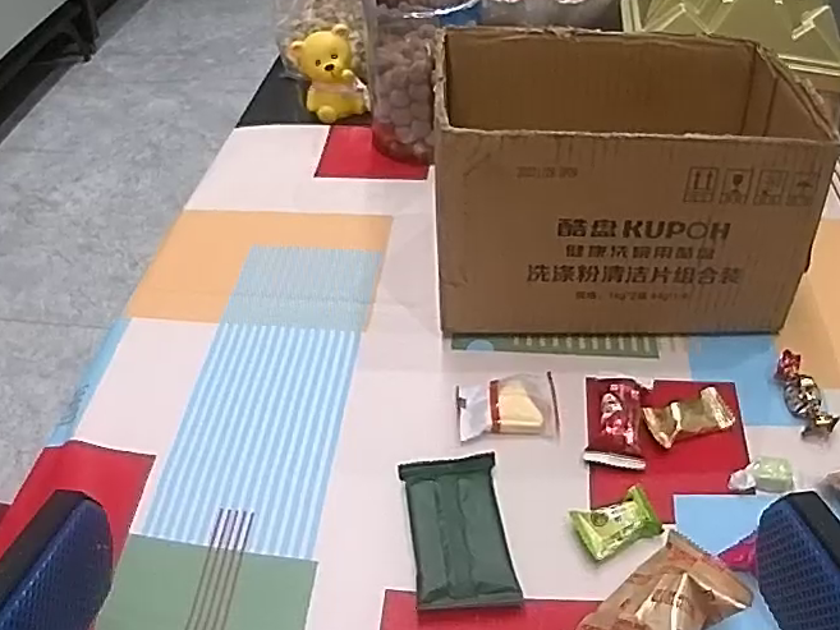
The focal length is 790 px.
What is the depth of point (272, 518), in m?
0.412
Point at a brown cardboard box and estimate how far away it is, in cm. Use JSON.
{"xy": [618, 182], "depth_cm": 42.0}
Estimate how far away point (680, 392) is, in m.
0.471
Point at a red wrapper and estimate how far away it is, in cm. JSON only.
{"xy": [610, 400], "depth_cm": 44.7}
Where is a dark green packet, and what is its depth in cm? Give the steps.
Position in the image: (454, 515)
Opposite edges: (412, 540), (502, 528)
Apparent span = √((502 − 412)² + (540 − 528)²) = 91 px
Physical span ≈ 4.7 cm
Distance from the camera = focal length × physical span ÷ apparent span = 790 × 4.7 ÷ 91 = 40.8 cm
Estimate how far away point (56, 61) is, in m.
1.830
